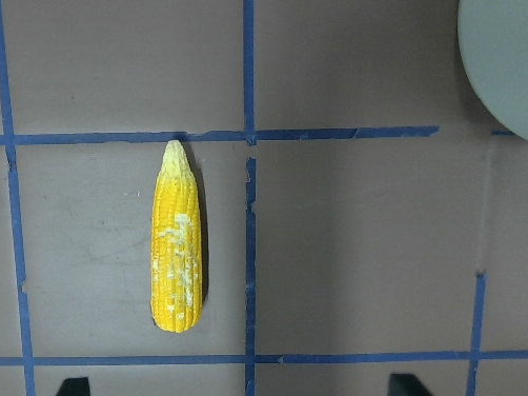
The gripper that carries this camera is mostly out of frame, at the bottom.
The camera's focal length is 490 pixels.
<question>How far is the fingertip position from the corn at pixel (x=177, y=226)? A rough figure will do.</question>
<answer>roughly 298mm</answer>
